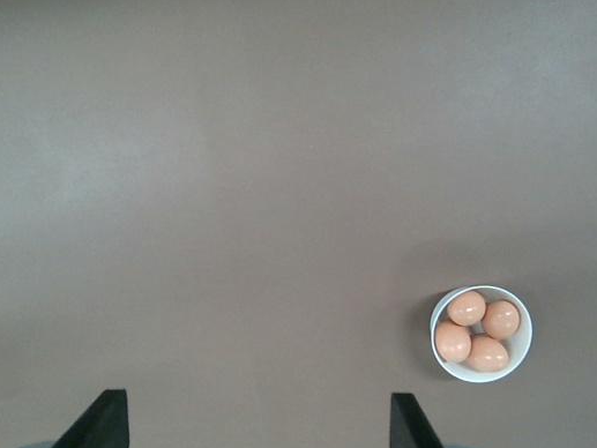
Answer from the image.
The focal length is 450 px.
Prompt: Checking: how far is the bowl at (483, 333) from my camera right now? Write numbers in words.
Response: Fifty-four centimetres.

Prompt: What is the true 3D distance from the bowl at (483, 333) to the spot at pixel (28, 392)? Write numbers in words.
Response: Fifty-nine centimetres.

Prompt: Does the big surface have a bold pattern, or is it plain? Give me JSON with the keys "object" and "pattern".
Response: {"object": "surface", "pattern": "plain"}

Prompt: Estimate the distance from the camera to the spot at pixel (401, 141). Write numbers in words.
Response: Fifty-four centimetres.

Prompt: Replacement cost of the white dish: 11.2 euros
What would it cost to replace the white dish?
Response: 11.2 euros

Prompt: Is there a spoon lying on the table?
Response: No, there is no spoon in view.

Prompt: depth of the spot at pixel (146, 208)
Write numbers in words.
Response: Fifty-five centimetres.

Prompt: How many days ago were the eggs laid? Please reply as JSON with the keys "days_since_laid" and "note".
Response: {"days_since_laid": null, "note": "The photo can't show how old the eggs are."}

